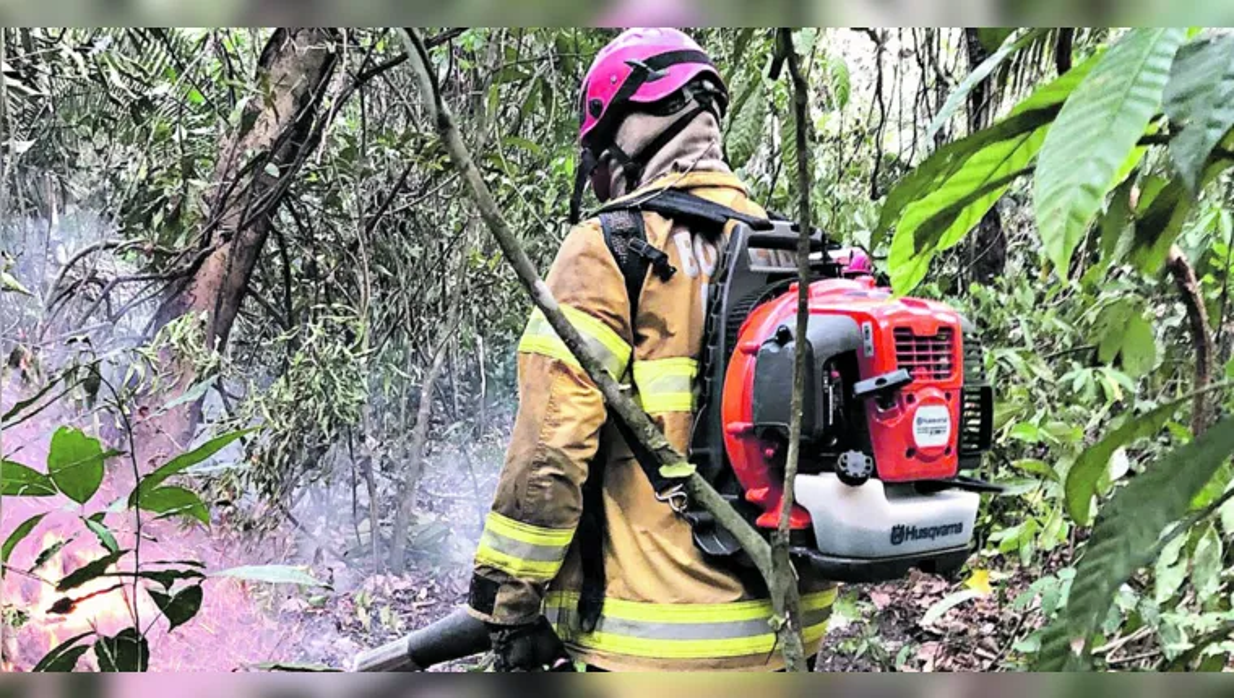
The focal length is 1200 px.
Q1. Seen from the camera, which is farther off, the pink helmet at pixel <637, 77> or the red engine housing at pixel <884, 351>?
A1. the pink helmet

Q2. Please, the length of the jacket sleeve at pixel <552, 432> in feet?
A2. approx. 2.3 ft

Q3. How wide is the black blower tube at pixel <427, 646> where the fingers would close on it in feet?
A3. approx. 0.2 ft

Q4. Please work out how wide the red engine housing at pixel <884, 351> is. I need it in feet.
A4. approx. 1.3 ft

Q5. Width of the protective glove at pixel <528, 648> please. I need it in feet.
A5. approx. 0.3 ft

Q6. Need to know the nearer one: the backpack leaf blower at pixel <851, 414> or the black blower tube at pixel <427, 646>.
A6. the backpack leaf blower

